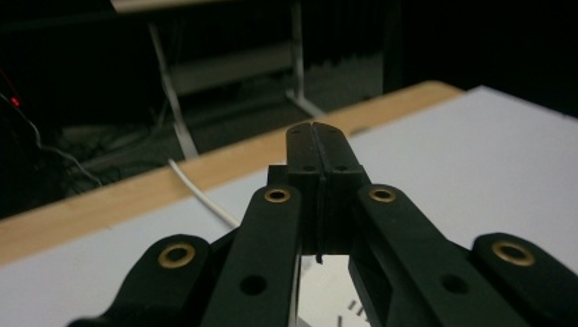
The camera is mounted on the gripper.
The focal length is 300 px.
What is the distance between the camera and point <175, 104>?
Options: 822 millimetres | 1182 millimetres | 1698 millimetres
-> 1698 millimetres
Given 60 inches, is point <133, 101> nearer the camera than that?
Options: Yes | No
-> No
